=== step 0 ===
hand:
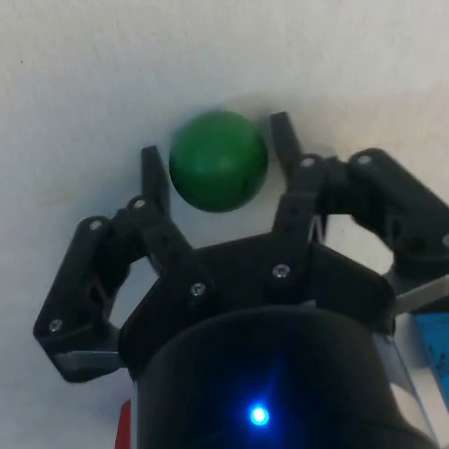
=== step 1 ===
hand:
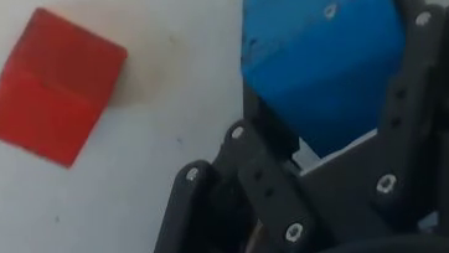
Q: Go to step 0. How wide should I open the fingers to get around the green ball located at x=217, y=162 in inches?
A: Close to 1.7 inches.
